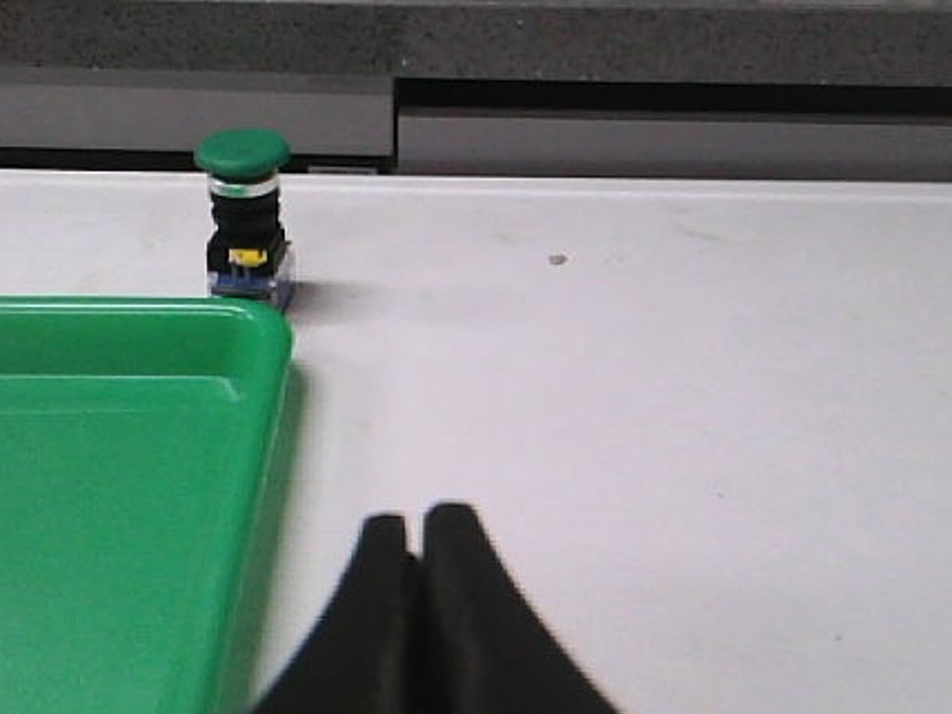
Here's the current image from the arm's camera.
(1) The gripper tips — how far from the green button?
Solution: 13.5 inches
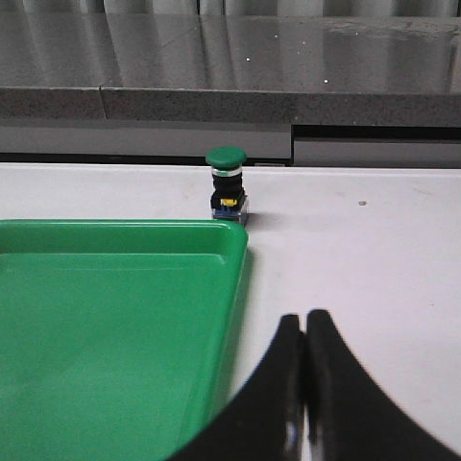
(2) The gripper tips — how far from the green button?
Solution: 13.5 inches
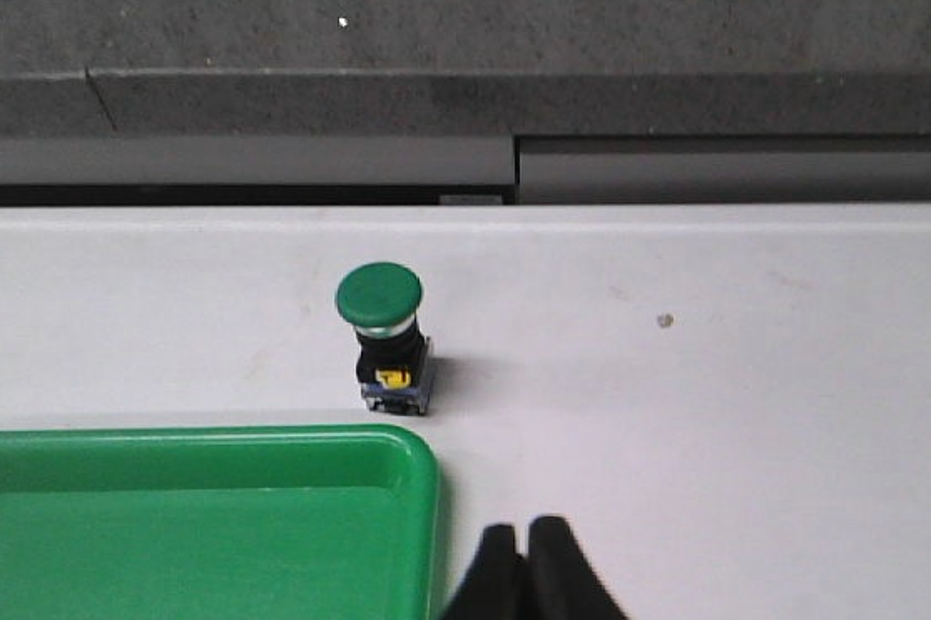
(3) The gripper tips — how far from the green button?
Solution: 10.1 inches
